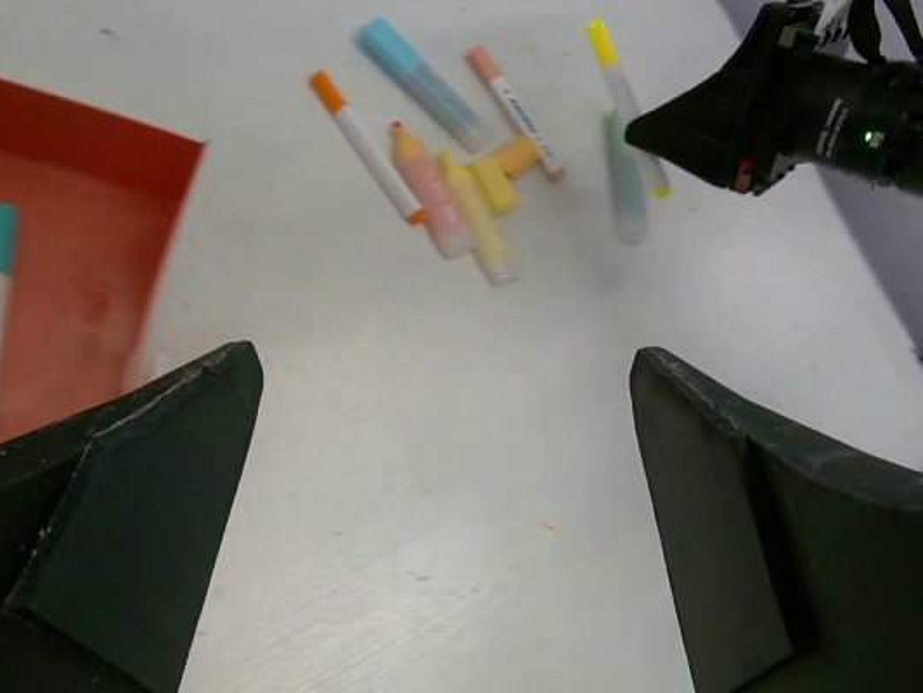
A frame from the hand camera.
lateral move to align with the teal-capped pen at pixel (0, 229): 18.5 centimeters left
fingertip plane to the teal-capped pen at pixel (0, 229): 10.7 centimeters
